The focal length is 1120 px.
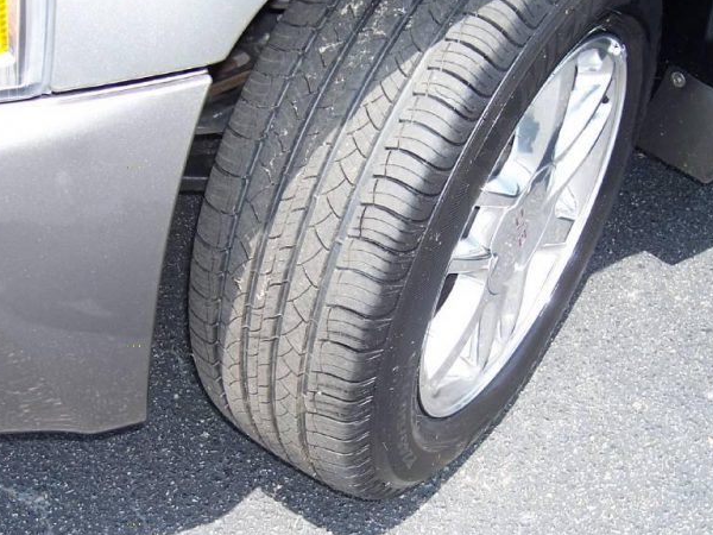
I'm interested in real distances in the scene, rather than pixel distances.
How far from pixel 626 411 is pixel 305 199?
0.94m

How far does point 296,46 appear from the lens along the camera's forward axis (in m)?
1.36

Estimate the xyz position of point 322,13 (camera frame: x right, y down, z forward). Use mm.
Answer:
(-41, -306, 1356)

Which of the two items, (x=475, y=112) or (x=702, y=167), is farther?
(x=702, y=167)

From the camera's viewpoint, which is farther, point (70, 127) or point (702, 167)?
point (702, 167)

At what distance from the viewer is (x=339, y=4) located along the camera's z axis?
4.44 ft

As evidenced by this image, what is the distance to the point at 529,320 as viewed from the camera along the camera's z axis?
2.00m

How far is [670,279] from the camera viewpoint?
2284 mm

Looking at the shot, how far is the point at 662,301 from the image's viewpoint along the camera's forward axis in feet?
7.35

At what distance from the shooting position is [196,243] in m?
1.49

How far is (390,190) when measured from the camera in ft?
4.40

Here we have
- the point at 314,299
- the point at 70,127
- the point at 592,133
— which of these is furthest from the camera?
the point at 592,133

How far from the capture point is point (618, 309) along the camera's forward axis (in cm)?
222

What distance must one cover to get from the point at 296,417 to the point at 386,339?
0.20 metres

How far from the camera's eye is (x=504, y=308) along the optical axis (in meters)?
1.94

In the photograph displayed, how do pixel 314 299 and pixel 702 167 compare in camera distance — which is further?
pixel 702 167

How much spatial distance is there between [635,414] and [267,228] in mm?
943

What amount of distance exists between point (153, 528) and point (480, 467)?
1.87 ft

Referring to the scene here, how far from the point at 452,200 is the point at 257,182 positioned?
24 centimetres

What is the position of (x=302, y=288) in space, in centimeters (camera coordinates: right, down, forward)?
(-7, 3, 142)

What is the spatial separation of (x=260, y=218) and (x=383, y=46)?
26 cm

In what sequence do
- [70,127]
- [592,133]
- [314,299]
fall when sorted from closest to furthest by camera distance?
[70,127], [314,299], [592,133]

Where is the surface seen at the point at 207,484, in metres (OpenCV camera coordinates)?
(-0.25, 0.37, 1.90)
